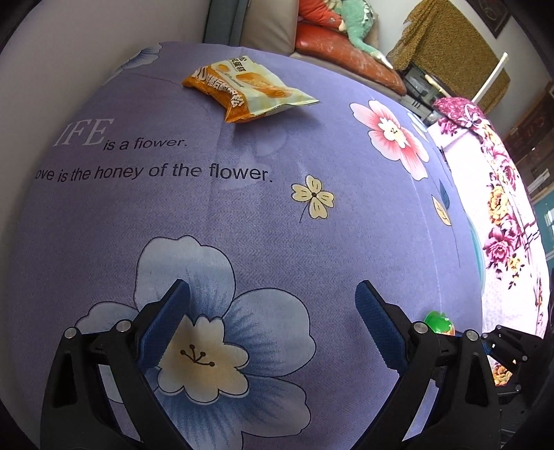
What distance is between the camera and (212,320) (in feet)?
0.392

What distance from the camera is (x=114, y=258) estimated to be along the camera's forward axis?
0.116 m

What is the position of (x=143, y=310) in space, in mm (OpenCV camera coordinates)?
(-58, 38, 78)

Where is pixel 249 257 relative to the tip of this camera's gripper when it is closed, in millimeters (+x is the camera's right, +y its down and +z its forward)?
(-14, -13, 12)

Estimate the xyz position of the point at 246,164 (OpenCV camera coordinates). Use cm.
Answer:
(-2.1, -5.0, 17.2)

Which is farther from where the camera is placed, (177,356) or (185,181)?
(185,181)

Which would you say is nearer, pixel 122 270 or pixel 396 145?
pixel 122 270

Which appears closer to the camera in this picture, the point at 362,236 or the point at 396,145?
the point at 362,236

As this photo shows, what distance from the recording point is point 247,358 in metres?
0.114

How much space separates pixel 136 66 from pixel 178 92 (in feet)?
0.393

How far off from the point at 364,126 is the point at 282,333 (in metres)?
0.273

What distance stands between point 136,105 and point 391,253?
30.5 cm

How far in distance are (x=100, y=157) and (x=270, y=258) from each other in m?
0.176

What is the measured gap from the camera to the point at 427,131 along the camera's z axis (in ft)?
1.118

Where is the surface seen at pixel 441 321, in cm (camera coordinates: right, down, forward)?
(16.1, 9.1, 13.7)

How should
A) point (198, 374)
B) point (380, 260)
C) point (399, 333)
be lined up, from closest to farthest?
point (399, 333) < point (198, 374) < point (380, 260)

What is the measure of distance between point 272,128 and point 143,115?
5.41 inches

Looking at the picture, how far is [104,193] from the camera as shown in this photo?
13.0 cm

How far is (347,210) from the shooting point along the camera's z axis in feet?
0.597

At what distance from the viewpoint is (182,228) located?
0.139m

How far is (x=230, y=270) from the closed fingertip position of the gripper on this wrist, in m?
0.027

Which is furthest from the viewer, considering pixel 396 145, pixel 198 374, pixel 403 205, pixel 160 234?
pixel 396 145

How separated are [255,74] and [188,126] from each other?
105mm

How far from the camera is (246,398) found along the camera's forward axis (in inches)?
4.02

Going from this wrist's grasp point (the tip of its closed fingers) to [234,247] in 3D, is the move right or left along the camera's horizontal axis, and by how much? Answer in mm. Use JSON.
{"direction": "left", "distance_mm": 25}

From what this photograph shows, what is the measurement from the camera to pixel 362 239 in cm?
17.4

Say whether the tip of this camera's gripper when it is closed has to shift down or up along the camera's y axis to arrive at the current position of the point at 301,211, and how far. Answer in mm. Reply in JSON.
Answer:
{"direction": "up", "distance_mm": 46}
